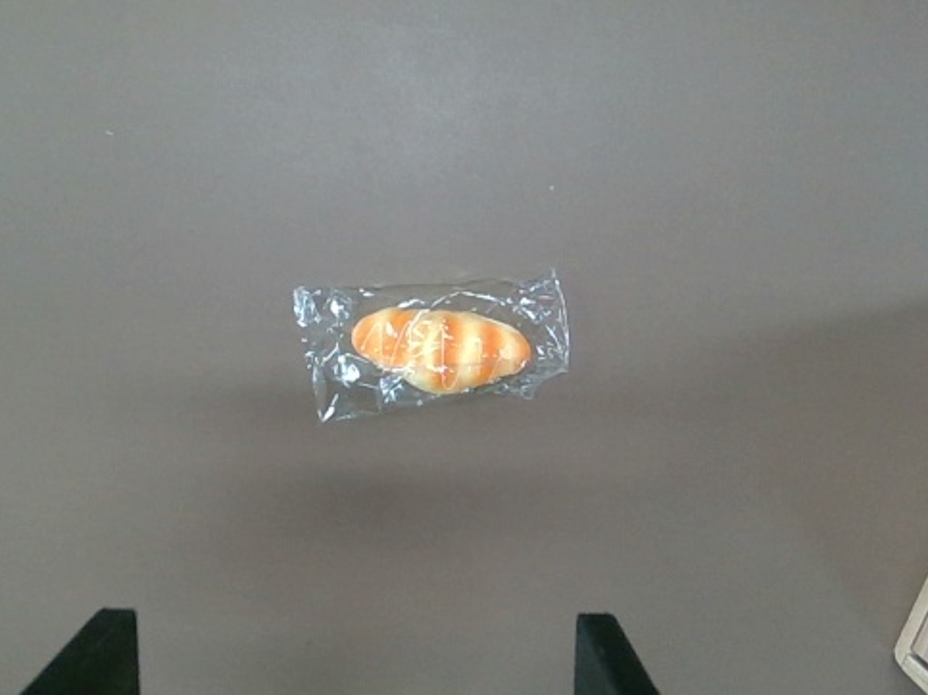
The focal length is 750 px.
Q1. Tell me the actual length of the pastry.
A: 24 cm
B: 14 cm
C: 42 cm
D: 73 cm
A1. B: 14 cm

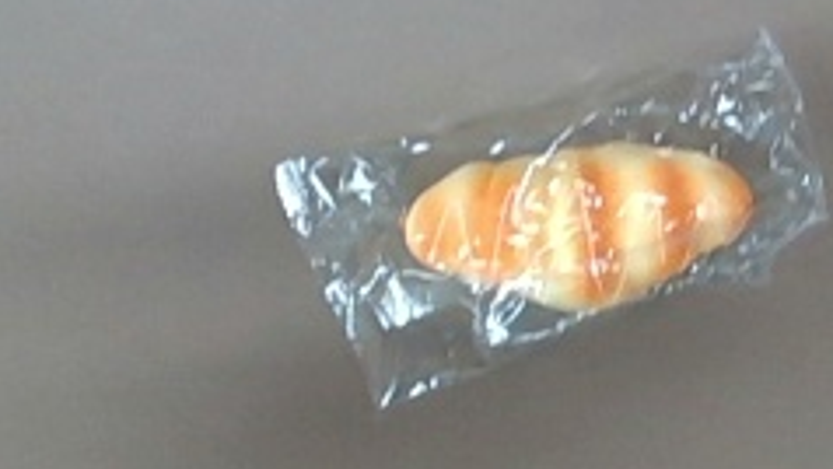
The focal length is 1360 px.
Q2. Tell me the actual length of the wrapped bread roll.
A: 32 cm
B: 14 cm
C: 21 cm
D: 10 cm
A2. B: 14 cm

